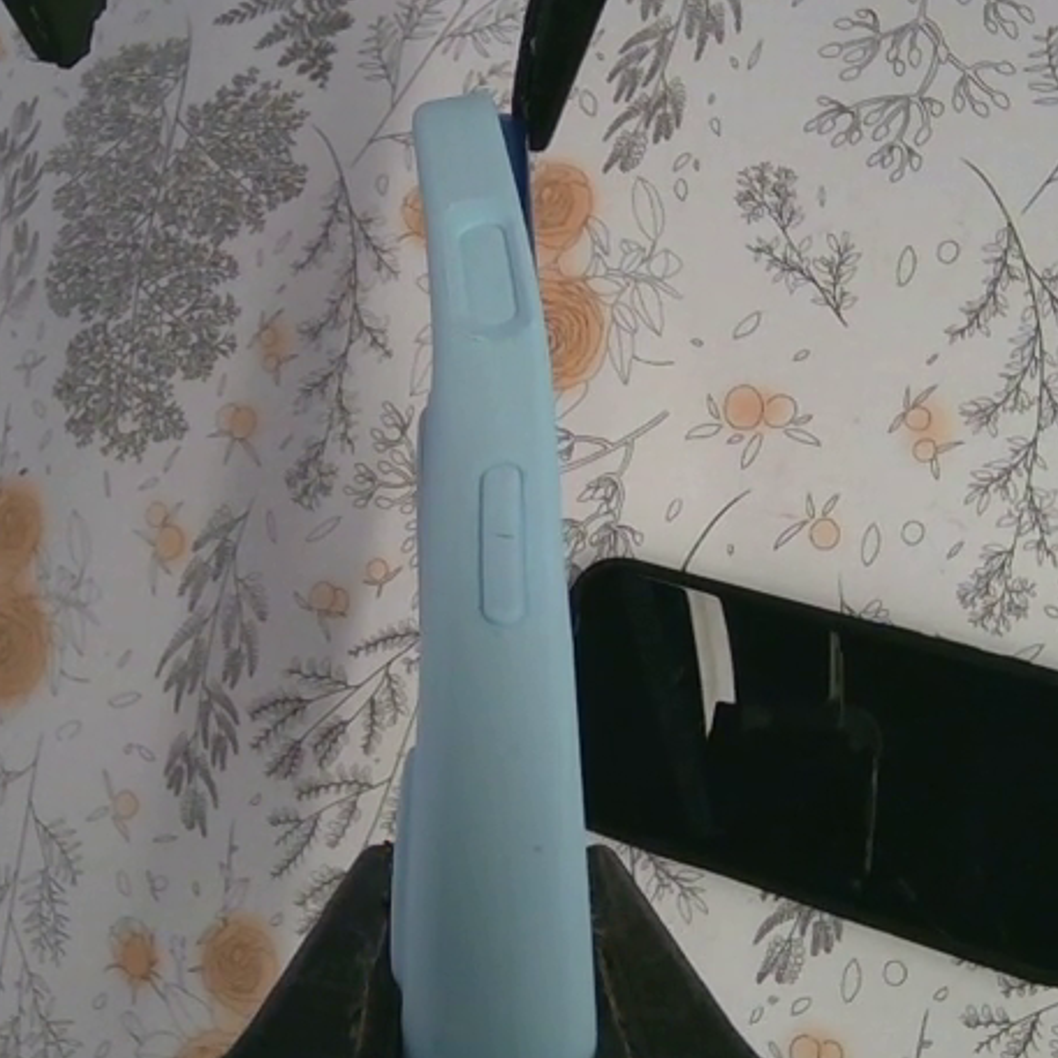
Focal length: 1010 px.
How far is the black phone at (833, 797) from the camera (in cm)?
26.6
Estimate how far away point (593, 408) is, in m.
0.301
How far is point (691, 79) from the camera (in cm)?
30.2
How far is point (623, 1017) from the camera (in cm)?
6.0
